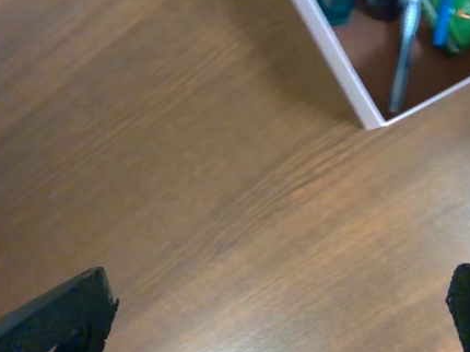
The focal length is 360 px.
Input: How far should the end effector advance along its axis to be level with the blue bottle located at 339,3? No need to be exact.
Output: 0.29m
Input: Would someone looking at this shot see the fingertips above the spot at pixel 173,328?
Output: yes
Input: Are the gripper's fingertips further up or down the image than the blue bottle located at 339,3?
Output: down
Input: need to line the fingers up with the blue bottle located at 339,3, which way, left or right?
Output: right
